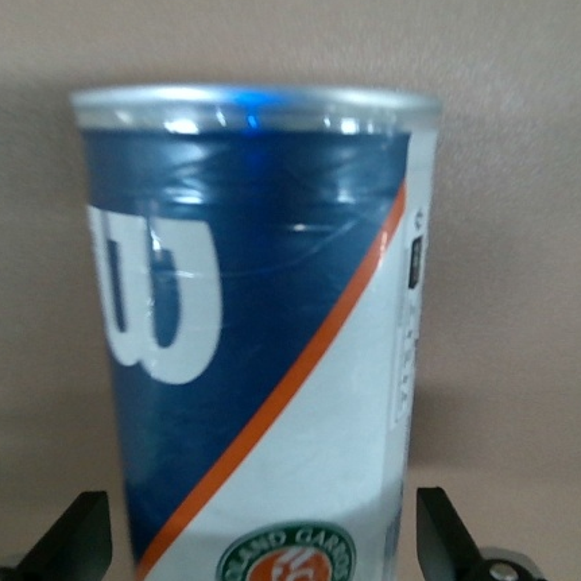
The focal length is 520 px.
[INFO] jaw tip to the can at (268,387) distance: 7.5 cm.
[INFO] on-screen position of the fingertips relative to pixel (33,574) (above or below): Above.
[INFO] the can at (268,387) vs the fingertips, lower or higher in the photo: Higher.
